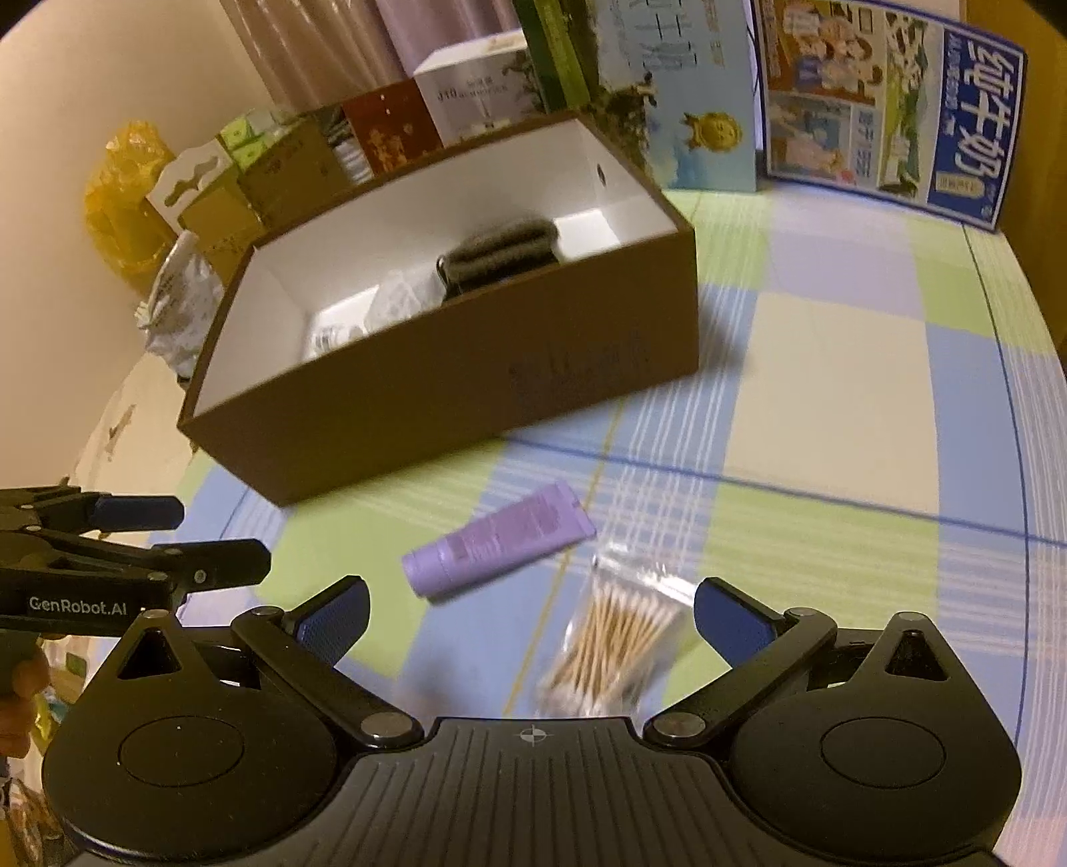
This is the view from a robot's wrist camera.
Q: In the real world, how wide is the tube near (546,522) in cm? Tell me briefly.
A: Something like 3.5 centimetres.
Q: Camera-to-box near (587,329) range in cm? Tell me briefly.
A: 27.7 centimetres.
Q: What size is the tube near (546,522) along its longest edge in cm? Tell me briefly.
A: around 11.1 centimetres
